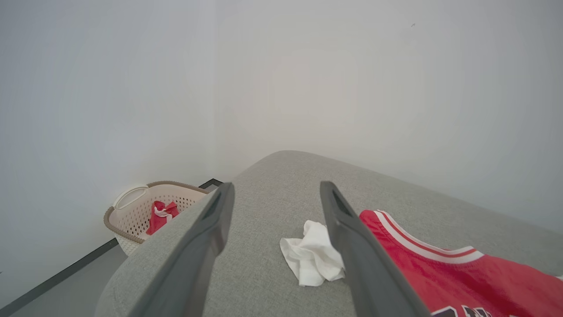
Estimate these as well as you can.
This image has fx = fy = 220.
<question>Is the point at [156, 74] farther from the camera than the point at [44, 100], or is it the other way around?
(A) the point at [156, 74]
(B) the point at [44, 100]</question>
<answer>(A) the point at [156, 74]</answer>
<question>What depth does the camera see the point at [395, 122] at?
(A) 586mm
(B) 1188mm
(C) 2410mm
(D) 289mm</question>
<answer>(A) 586mm</answer>
<question>In terms of distance from the camera, by what margin does the point at [285, 123] exceed the point at [396, 150]?
(A) 106mm
(B) 54mm
(C) 28mm</question>
<answer>(A) 106mm</answer>
<question>What is the depth value of the point at [60, 287]?
(A) 473mm
(B) 973mm</question>
<answer>(A) 473mm</answer>
